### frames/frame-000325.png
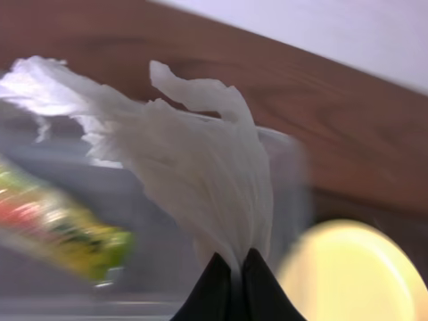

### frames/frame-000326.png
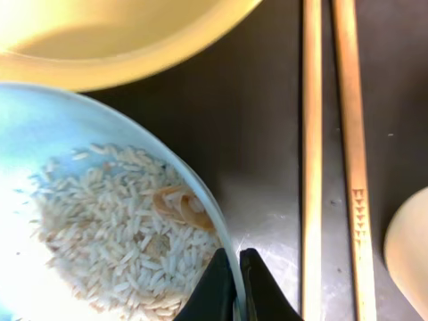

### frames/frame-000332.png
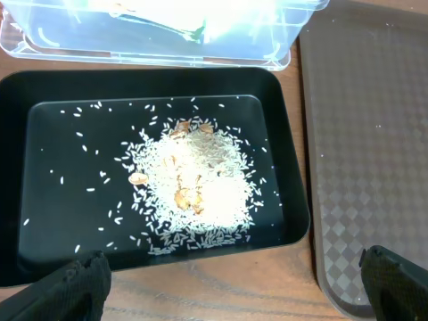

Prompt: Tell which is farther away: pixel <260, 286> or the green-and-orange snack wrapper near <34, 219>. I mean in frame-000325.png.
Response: the green-and-orange snack wrapper near <34, 219>

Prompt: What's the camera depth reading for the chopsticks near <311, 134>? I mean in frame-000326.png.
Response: 4.5 inches

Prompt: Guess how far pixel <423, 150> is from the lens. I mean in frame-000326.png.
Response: 4.7 inches

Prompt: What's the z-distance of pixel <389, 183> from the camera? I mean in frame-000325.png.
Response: 14.0 inches

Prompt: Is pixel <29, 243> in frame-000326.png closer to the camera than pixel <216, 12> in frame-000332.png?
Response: yes

